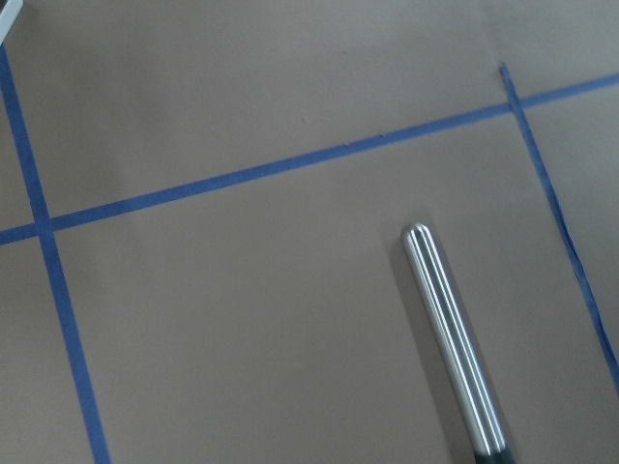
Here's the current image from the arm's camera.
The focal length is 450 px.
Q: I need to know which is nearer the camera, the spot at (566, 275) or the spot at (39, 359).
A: The spot at (39, 359), it seems.
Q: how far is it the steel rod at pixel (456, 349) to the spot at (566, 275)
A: 5.2 inches
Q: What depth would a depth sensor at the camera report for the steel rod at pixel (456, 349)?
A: It's roughly 13.5 inches from the lens.
